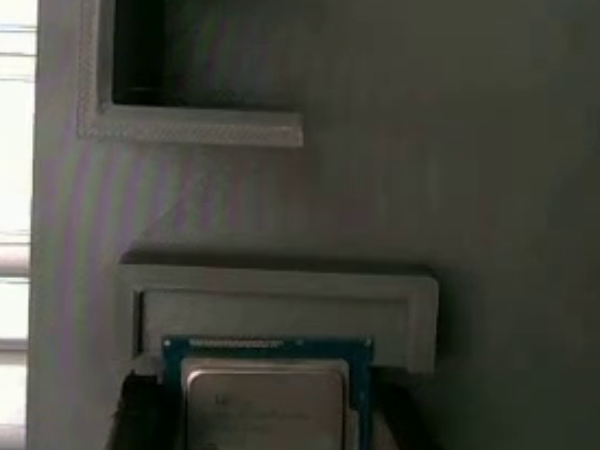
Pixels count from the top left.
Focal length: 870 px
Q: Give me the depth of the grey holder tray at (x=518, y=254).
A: about 17.0 cm
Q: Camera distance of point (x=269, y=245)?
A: about 16.6 cm
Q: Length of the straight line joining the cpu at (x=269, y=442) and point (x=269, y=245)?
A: about 3.5 cm
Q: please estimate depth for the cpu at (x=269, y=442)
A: about 15.9 cm
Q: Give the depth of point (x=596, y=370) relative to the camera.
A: about 17.6 cm
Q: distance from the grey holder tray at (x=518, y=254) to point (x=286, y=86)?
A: about 5.5 cm
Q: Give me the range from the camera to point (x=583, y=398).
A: about 17.6 cm
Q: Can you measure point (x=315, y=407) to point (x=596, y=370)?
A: about 5.7 cm
